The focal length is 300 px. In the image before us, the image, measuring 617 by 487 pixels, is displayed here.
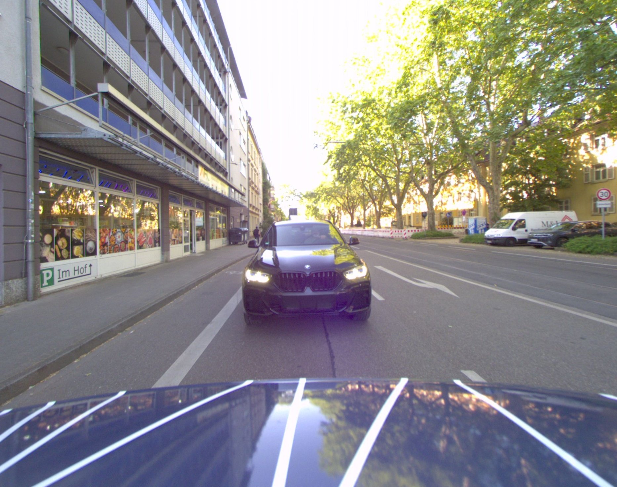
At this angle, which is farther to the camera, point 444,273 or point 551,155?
point 551,155

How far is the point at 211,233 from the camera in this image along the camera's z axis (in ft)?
63.3

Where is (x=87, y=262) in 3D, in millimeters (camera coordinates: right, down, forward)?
(-5557, 467, 7478)

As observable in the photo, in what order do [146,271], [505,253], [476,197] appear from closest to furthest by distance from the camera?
[146,271]
[505,253]
[476,197]

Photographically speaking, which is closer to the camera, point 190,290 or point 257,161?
point 190,290

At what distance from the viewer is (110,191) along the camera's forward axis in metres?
9.85

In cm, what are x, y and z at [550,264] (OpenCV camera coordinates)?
(928, 77, 1179)

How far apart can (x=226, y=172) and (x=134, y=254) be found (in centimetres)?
1546

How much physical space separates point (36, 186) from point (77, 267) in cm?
209

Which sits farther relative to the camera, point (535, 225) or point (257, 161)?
point (257, 161)

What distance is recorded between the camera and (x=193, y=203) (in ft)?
53.0

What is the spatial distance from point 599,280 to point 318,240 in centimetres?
820

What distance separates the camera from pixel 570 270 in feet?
33.6

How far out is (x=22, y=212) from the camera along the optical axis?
5.39 metres

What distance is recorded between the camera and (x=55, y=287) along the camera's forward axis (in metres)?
6.46

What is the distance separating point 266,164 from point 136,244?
5369 centimetres

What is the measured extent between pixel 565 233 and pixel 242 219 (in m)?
27.1

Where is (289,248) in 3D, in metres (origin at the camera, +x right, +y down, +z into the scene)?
(-0.43, 0.10, 6.74)

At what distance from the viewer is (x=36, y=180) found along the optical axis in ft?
19.4

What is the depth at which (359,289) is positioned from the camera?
14.4 feet

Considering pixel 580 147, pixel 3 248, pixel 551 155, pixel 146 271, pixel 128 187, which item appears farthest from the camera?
pixel 580 147

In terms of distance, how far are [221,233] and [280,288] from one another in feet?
62.3

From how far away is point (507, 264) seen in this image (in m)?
11.8
